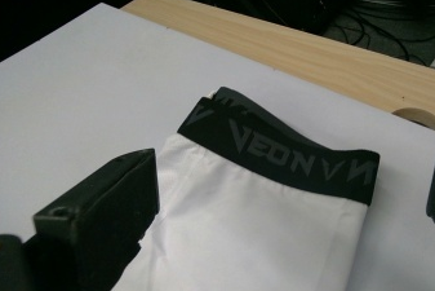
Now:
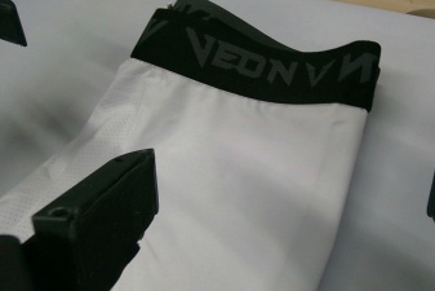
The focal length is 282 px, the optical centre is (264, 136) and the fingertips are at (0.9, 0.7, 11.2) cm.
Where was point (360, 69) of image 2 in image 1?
[364, 174]
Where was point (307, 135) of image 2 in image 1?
[321, 219]
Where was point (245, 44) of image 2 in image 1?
[275, 136]
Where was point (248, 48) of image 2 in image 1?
[277, 140]
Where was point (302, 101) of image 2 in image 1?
[318, 191]
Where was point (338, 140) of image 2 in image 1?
[345, 229]
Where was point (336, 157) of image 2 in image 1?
[342, 243]
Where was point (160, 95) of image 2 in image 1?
[202, 170]
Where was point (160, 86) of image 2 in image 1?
[203, 162]
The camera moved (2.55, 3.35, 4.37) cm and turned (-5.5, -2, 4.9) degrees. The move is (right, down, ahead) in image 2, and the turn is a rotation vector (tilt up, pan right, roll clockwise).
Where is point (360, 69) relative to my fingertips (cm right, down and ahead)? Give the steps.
Same point in image 1: (364, 174)
Lens distortion: small
Corrected for the turn = (364, 174) rotated by (5.5, 2, -4.9) degrees = (376, 138)
Disparity in y = 138 - 69 = 69 px
Pixels from centre = 138 - 136 = 2 px
Depth = (focal length * move down - pixels from centre * move ahead) / disparity = (282 * 3.35 - 2 * 4.37) / 69 = (944.7 - 8.74) / 69 = 935.96 / 69 = 13.6 cm
Right of the camera = (x - centre x) * depth / focal length = (360 - 264) * 13.6 / 282 = 4.6 cm
Down from the camera = (y - centre y) * depth / focal length = (69 - 136) * 13.6 / 282 = -3.2 cm
Offset = (right, down, depth) - fingertips = (4.6, -3.2, 13.6) - (0.9, 0.7, 11.2) = (3.7, -3.9, 2.4) cm
Would closing now pinch that exact spot? no
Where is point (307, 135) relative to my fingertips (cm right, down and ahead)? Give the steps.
Same point in image 1: (321, 219)
Lens distortion: small
Corrected for the turn = (321, 219) rotated by (5.5, 2, -4.9) degrees = (336, 185)
Disparity in y = 185 - 135 = 50 px
Pixels from centre = 185 - 136 = 49 px
Depth = (focal length * move down - pixels from centre * move ahead) / disparity = (282 * 3.35 - 49 * 4.37) / 50 = (944.7 - 214.13) / 50 = 730.57 / 50 = 14.6 cm
Right of the camera = (x - centre x) * depth / focal length = (307 - 264) * 14.6 / 282 = 2.2 cm
Down from the camera = (y - centre y) * depth / focal length = (135 - 136) * 14.6 / 282 = -0.1 cm
Offset = (right, down, depth) - fingertips = (2.2, -0.1, 14.6) - (0.9, 0.7, 11.2) = (1.3, -0.8, 3.4) cm
Would closing now pinch that exact spot? no
